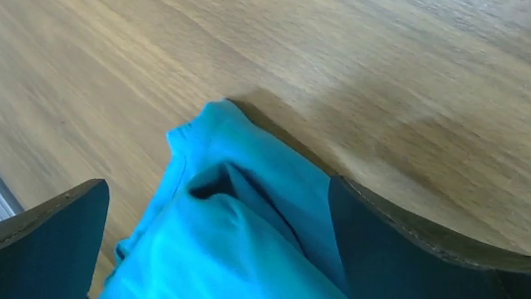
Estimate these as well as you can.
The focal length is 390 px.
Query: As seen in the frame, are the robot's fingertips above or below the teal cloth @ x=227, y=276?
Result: above
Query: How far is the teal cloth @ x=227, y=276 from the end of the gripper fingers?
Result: 5.0 centimetres
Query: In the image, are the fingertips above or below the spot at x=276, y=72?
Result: below
